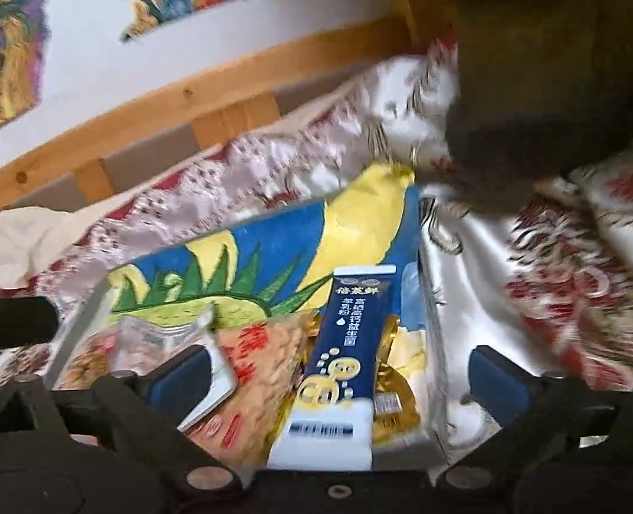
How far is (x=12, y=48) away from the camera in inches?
19.95

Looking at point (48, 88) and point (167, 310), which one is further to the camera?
point (48, 88)

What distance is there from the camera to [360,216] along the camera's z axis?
0.374 metres

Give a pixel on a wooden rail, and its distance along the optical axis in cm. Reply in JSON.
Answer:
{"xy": [216, 86], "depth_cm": 54.8}

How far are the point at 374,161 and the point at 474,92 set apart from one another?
0.506 ft

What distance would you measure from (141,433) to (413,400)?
17.5 cm

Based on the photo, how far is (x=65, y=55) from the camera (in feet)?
1.757

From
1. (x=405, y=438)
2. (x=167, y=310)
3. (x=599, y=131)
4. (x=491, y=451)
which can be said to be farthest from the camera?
(x=167, y=310)

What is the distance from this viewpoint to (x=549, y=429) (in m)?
0.066

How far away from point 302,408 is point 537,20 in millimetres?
234

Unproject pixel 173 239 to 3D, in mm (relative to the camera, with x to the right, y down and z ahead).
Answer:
(-166, -20, 494)

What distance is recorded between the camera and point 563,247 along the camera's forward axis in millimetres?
239

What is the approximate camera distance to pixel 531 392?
8.9 centimetres

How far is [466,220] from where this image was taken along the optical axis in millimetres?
287

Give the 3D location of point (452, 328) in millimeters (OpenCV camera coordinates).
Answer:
(83, 44, 262)

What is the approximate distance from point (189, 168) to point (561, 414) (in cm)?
49.7

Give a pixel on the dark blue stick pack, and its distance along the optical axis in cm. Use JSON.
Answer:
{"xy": [347, 345], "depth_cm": 23.9}

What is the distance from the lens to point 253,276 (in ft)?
1.304

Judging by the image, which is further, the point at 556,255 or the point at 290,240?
the point at 290,240
